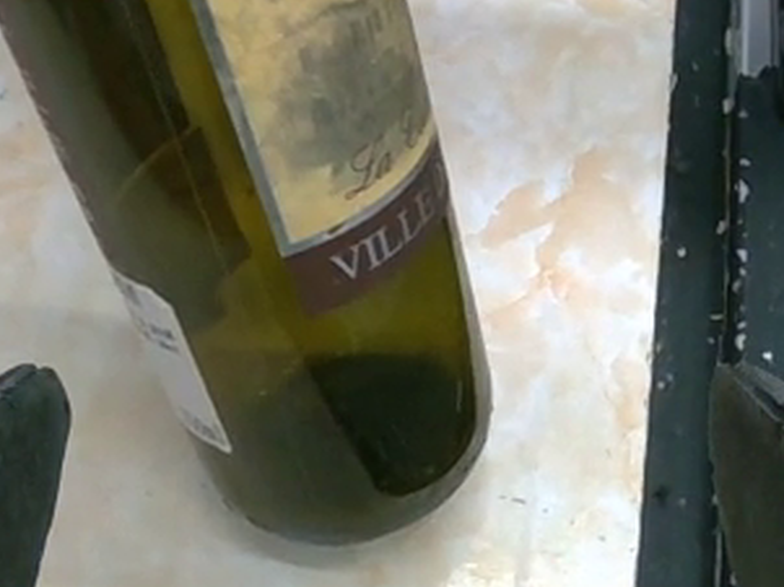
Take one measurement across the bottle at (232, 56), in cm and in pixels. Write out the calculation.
True size ~ 6.9 cm
Endpoints: (38, 104), (408, 14)
Size in the image = sqrt((408 - 38)**2 + (104 - 14)**2) = 381 px
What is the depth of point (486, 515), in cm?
28.6
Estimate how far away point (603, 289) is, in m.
0.325
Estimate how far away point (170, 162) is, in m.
0.199
